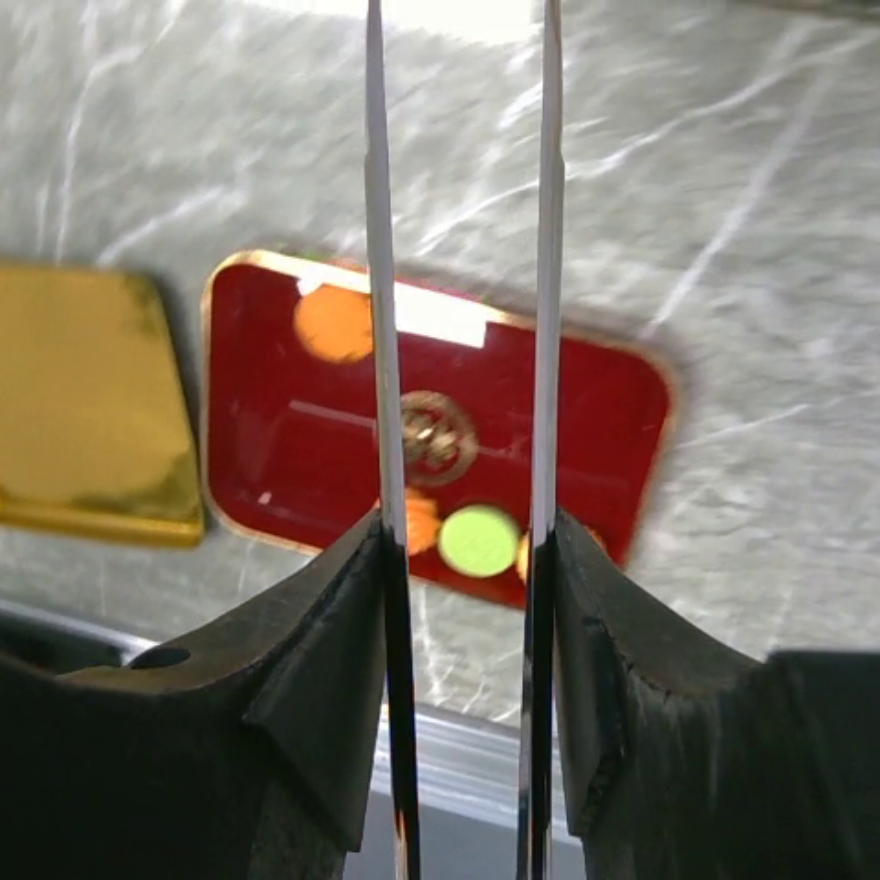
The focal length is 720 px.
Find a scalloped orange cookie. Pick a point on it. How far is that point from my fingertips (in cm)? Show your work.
Where the fingertips would meet: pixel (470, 525), depth ≈ 14.9 cm
Scalloped orange cookie: pixel (332, 316), depth ≈ 36.1 cm
Ahead = object depth - fingertip depth = 36.1 - 14.9 = 21.2 cm
Right of the fingertips ≈ -7.7 cm
Down from the fingertips ≈ -7.8 cm
Distance = √(ahead² + right² + down²) = √(21.2² + (-7.7)² + (-7.8)²) = 23.9 cm
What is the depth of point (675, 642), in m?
0.080
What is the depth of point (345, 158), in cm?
33.4
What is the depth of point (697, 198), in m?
0.315
